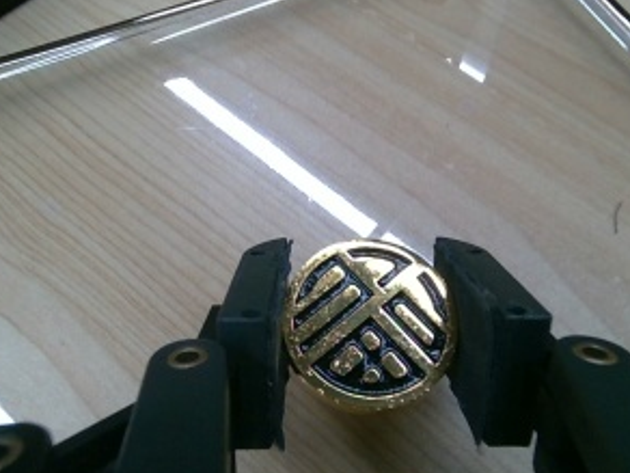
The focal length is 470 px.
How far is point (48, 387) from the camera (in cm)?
11.5
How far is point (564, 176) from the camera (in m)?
0.14
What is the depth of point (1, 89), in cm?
15.6
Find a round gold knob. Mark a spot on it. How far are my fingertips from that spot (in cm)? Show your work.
Where the fingertips would meet: pixel (357, 277), depth ≈ 11.2 cm
Round gold knob: pixel (367, 318), depth ≈ 8.6 cm
Ahead = object depth - fingertip depth = 8.6 - 11.2 = -2.6 cm
Right of the fingertips ≈ 0.0 cm
Down from the fingertips ≈ 0.6 cm
Total distance = √(ahead² + right² + down²) = √((-2.6)² + 0.0² + 0.6²) = 2.7 cm
